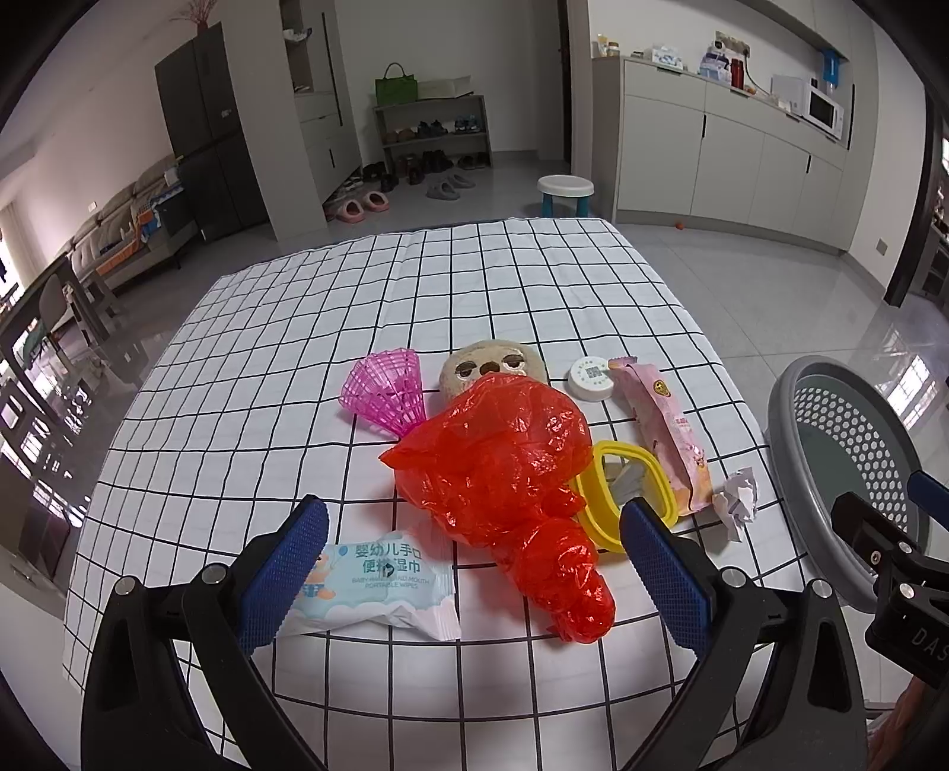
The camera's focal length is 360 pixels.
Query: Estimate how far from the lens the long pink snack packet at (667, 435) is.
A: 12.8 cm
B: 21.7 cm
Result: B
Query: Depth comparison between the white round cap at (591, 384) and the wipes packet at (397, 579): which is farther?
A: the white round cap
B: the wipes packet
Result: A
Query: I'm wondering whether the white round cap at (591, 384) is less wide than 2.4 cm.
A: No
B: Yes
Result: A
Query: What distance separates the long pink snack packet at (667, 435) from the wipes packet at (397, 579)?
A: 18.8 cm
B: 38.4 cm
C: 4.5 cm
D: 9.2 cm
Result: A
